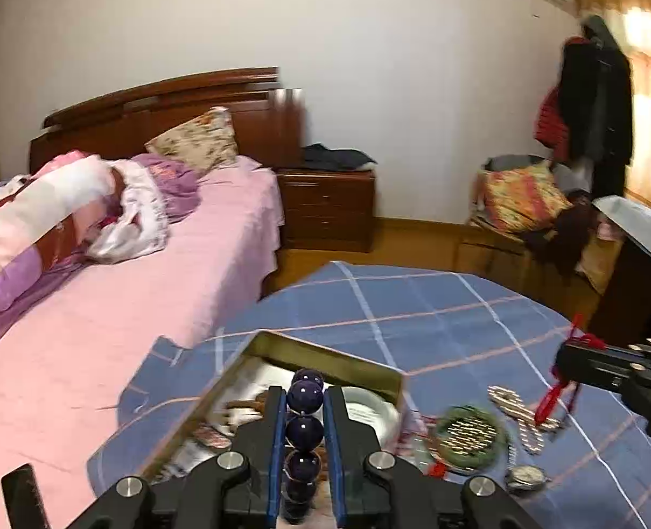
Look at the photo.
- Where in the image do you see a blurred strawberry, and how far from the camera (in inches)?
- no blurred strawberry in view
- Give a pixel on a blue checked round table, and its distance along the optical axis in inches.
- (460, 306), 17.4 inches
